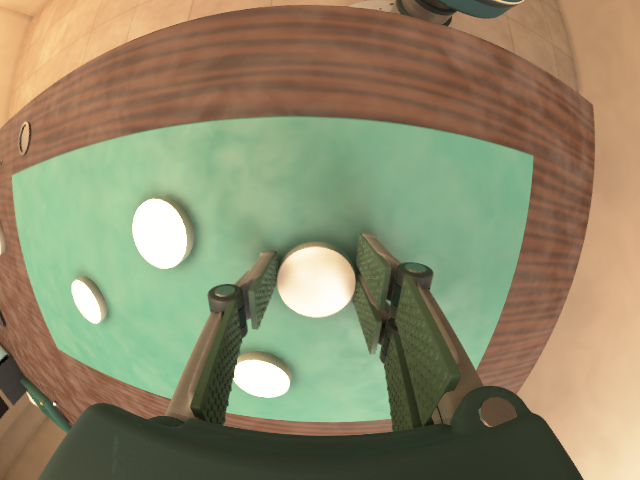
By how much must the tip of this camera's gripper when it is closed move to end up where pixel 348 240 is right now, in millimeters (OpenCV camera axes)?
(24, -28, 16)

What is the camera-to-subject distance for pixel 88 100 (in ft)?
0.499

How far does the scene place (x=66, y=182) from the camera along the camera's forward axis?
169 millimetres

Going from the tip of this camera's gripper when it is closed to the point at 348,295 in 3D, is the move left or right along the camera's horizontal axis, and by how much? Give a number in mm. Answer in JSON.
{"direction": "right", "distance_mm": 24}

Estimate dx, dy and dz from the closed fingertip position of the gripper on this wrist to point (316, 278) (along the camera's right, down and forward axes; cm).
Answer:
(-0.1, 0.0, 0.8)

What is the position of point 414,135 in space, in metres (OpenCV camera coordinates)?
(0.072, -0.079, 0.166)

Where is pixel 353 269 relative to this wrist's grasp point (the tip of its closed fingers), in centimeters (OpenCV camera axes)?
(2.8, -0.6, 1.3)

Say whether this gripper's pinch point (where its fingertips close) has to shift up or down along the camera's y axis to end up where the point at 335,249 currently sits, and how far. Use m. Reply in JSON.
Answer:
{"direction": "up", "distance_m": 0.022}

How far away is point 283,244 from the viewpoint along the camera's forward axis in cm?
19.0

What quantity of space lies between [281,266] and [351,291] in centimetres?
5.7

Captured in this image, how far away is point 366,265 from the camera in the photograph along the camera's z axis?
16.0cm

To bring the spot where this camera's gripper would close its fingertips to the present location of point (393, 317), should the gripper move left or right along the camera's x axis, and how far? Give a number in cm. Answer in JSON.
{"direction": "right", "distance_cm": 4.1}

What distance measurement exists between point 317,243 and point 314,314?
0.058 meters

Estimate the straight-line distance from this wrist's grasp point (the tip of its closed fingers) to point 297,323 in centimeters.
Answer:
6.2

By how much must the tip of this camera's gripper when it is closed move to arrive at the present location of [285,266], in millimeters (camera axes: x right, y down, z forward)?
(-23, -9, 7)

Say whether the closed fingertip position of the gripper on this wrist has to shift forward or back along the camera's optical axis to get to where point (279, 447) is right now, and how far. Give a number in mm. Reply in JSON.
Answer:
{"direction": "back", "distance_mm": 138}

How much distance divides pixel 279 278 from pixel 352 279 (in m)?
0.055

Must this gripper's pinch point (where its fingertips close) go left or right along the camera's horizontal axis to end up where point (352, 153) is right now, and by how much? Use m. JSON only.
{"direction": "right", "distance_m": 0.026}

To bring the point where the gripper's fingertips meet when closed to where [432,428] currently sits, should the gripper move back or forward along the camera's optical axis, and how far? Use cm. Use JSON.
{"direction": "back", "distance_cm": 13.4}

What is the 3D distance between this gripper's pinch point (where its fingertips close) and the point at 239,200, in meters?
0.084
